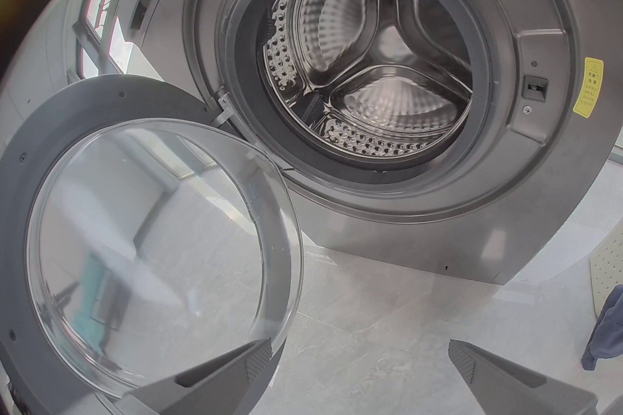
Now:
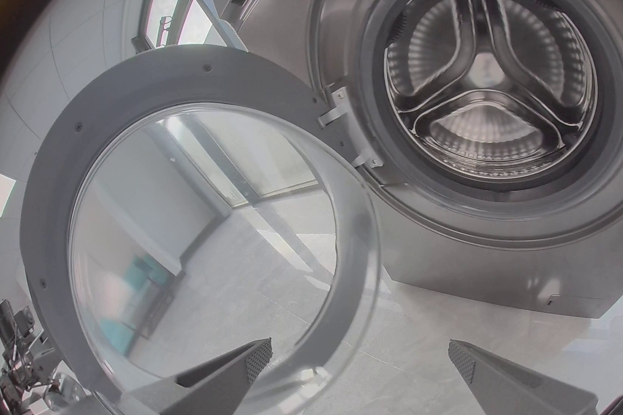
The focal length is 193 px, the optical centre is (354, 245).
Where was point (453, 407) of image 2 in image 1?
[365, 354]
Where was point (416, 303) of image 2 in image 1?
[337, 265]
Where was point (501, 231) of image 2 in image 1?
[379, 207]
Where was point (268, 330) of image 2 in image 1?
[220, 300]
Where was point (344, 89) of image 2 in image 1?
[226, 96]
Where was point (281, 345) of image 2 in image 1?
[230, 310]
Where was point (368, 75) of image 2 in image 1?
[238, 84]
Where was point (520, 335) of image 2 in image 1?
[424, 294]
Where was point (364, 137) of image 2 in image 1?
[251, 133]
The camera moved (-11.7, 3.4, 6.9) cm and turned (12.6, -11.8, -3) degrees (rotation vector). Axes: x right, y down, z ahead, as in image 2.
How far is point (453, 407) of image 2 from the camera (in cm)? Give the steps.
Same point in image 1: (365, 354)
Lens distortion: too large to triangulate
Estimated depth ≈ 31.5 cm
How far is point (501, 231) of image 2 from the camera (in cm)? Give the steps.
Same point in image 1: (379, 207)
Lens distortion: too large to triangulate
Estimated depth ≈ 26.1 cm
